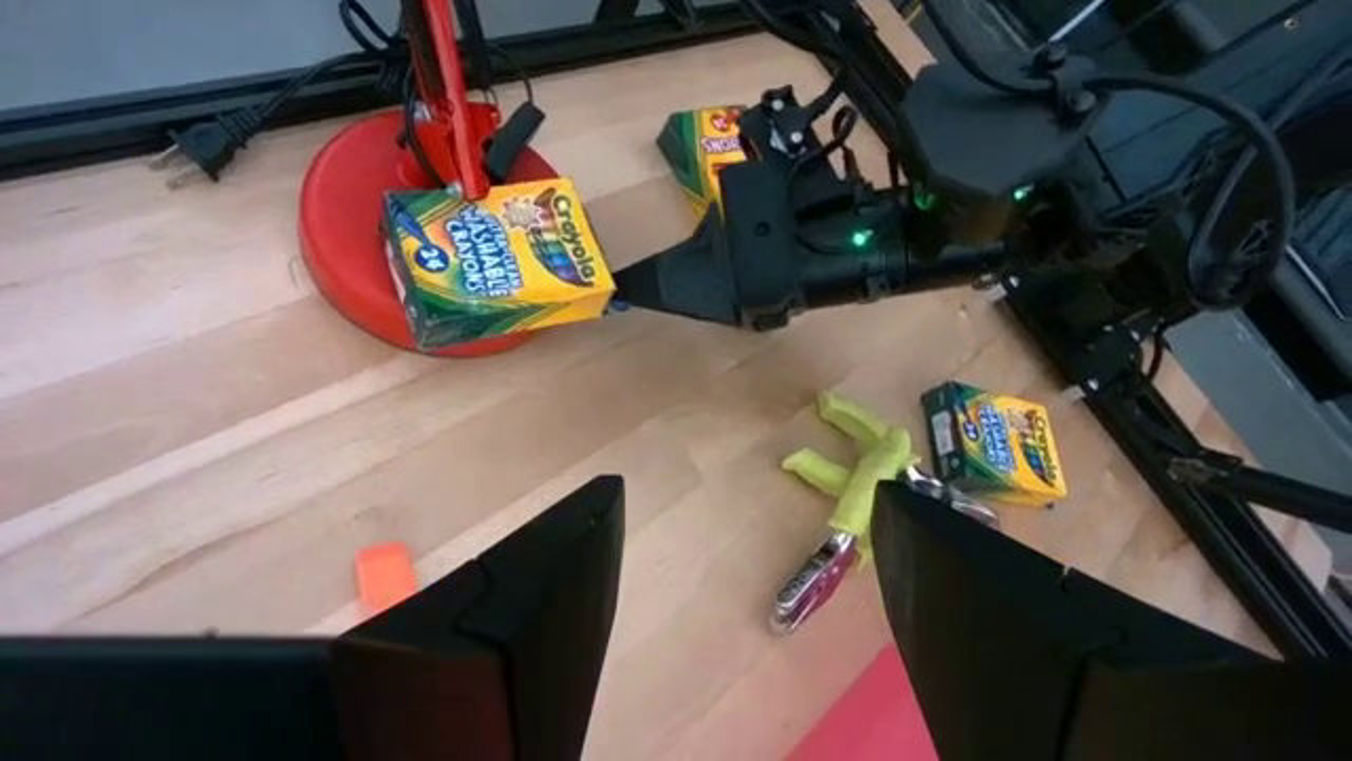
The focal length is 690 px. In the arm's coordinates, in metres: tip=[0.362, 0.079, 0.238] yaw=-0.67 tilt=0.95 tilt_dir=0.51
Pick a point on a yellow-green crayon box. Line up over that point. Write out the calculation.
Yellow-green crayon box: pixel (499, 271)
Going straight down, the gripper lands at: (449, 670)
Gap right in the picture ≈ -0.014 m (as if seen from straight overhead; perspective puts the point's pixel right of the landing spot)
Gap up in the picture ≈ 0.175 m
Picture right, in the arm's axes = (cos(yaw), sin(yaw)) = (cos(-0.67), sin(-0.67)) = (0.784, -0.621)
Picture up, in the arm's axes = (-sin(yaw), cos(yaw)) = (0.621, 0.784)
Move = gap right * picture right + gap up * picture up = -0.014 * (0.784, -0.621) + 0.175 * (0.621, 0.784) = (0.098, 0.146) m
New position = tip + move = (0.362, 0.079) + (0.098, 0.146) = (0.460, 0.225) m
Distance to move = sqrt(0.098^2 + 0.146^2) = 0.176 m
Lined up already (within 0.02 m)? 0.176 >= 0.02, so no
